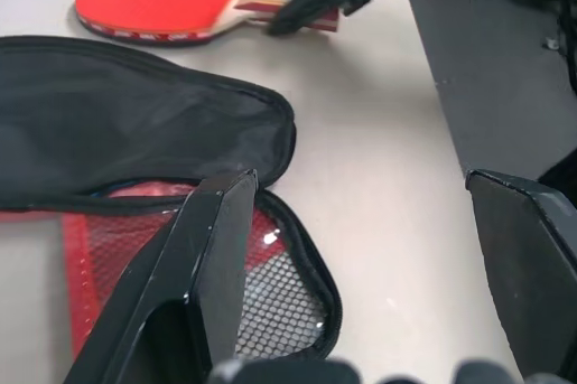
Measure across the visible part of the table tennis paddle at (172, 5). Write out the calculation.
Physical size ~ 18.2 cm
Endpoints: (75, 5), (280, 5)
Apparent size = 280 - 75 = 205 px
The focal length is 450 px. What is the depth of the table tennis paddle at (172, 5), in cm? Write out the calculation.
Distance = focal length * physical size / apparent size = 450 * 18.2 / 205 = 40.0 cm
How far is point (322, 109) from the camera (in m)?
0.346
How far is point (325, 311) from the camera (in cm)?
21.5
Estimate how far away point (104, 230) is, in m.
0.226
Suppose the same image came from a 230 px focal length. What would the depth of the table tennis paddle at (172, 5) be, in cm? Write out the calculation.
Distance = focal length * physical size / apparent size = 230 * 18.2 / 205 = 20.4 cm
